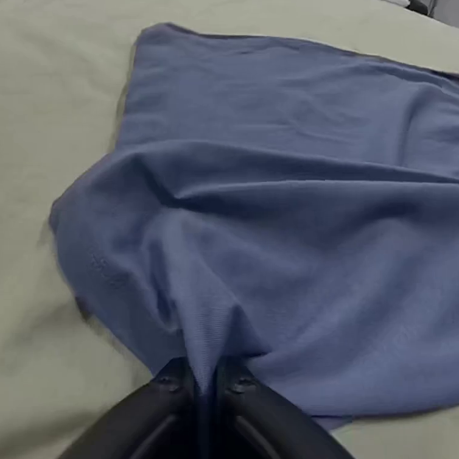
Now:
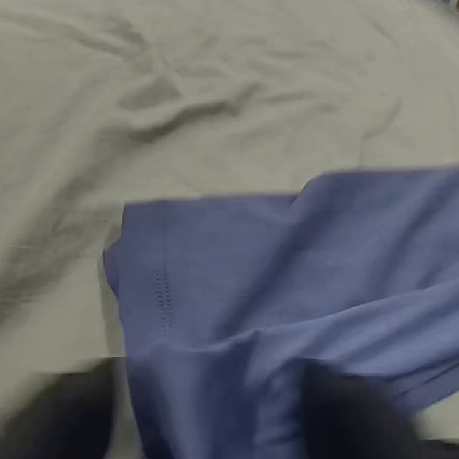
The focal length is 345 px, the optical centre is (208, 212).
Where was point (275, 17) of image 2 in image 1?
[348, 67]
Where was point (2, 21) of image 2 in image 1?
[14, 42]
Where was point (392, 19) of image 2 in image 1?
out of view
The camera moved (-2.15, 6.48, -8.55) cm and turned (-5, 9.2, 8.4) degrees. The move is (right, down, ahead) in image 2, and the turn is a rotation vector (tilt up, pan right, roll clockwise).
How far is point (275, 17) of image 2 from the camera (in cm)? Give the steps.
In image 1: (348, 67)
Lens distortion: too large to triangulate
Depth ≈ 40.3 cm
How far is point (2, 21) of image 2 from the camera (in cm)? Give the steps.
In image 1: (14, 42)
Lens distortion: too large to triangulate
Depth ≈ 32.8 cm
